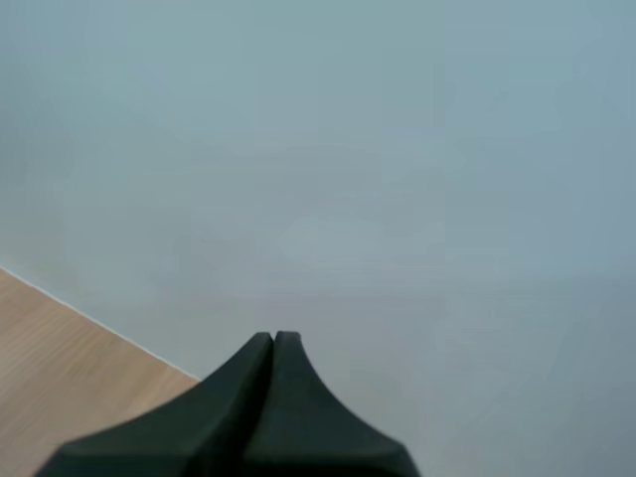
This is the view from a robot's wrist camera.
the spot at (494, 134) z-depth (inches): 6.2
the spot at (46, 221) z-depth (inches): 15.3
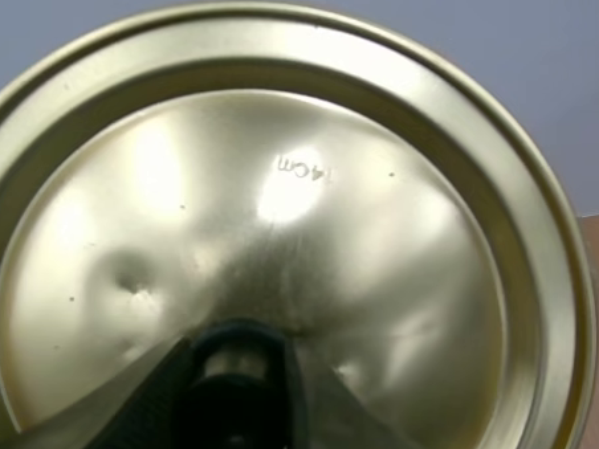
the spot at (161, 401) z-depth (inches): 3.9
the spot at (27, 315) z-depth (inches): 5.7
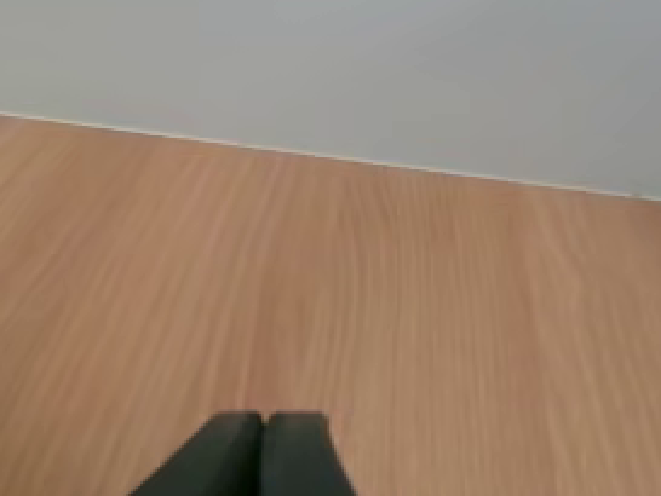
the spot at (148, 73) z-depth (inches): 19.2
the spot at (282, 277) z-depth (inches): 16.0
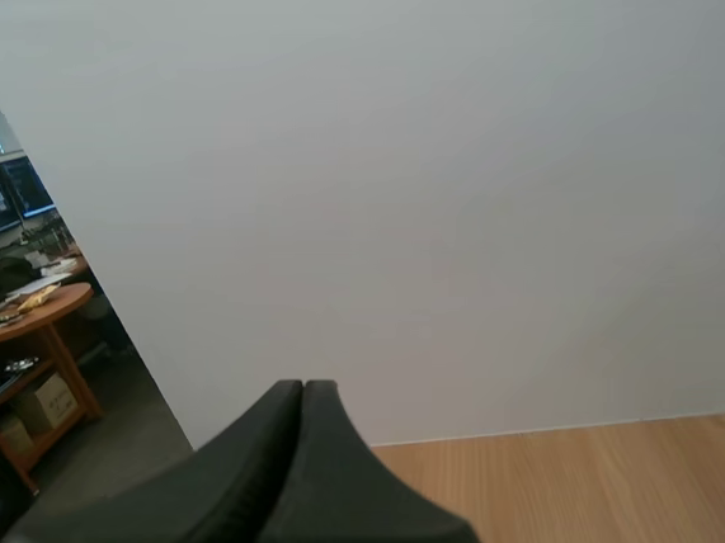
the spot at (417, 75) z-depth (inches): 17.5
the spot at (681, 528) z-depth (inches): 17.4
